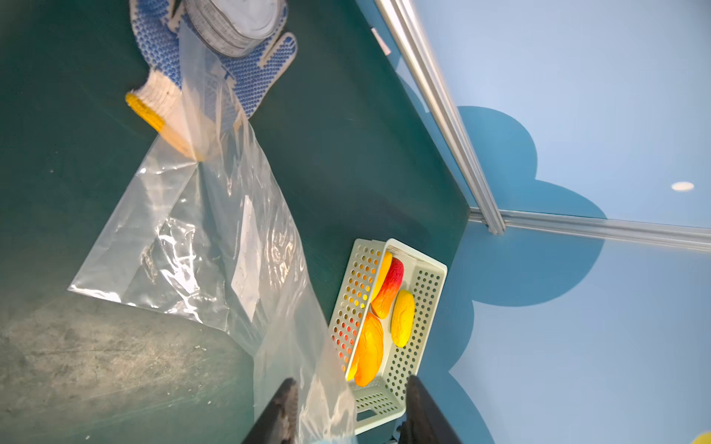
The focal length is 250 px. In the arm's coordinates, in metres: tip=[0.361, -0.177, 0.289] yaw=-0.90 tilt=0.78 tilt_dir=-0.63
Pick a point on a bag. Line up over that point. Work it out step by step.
Bag: pixel (196, 253)
Spot straight below the gripper: (187, 237)
Gap right in the image ≈ 0.006 m
Gap up in the image ≈ -0.019 m
Image right, in the arm's axes = (cos(yaw), sin(yaw)) = (cos(-0.90), sin(-0.90)) = (0.622, -0.783)
Image up, in the arm's axes = (-sin(yaw), cos(yaw)) = (0.783, 0.622)
Move = gap right * image right + gap up * image up = 0.006 * (0.622, -0.783) + (-0.019) * (0.783, 0.622) = (-0.011, -0.017) m
New position = tip + move = (0.361, -0.177) + (-0.011, -0.017) = (0.350, -0.194) m
Distance to move = sqrt((-0.011)^2 + (-0.017)^2) = 0.02025 m
Lined up to begin with (within 0.02 m)? 0.02025 >= 0.02, so no
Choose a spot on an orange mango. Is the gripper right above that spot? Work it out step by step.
Orange mango: pixel (381, 304)
Spot straight below the gripper: (187, 237)
Gap right in the image ≈ 0.290 m
Gap up in the image ≈ -0.173 m
Image right, in the arm's axes = (cos(yaw), sin(yaw)) = (cos(-0.90), sin(-0.90)) = (0.622, -0.783)
Image up, in the arm's axes = (-sin(yaw), cos(yaw)) = (0.783, 0.622)
Move = gap right * image right + gap up * image up = 0.290 * (0.622, -0.783) + (-0.173) * (0.783, 0.622) = (0.045, -0.335) m
New position = tip + move = (0.361, -0.177) + (0.045, -0.335) = (0.406, -0.512) m
Distance to move = sqrt(0.045^2 + (-0.335)^2) = 0.338 m
Lined up (within 0.02 m)? 0.338 >= 0.02, so no
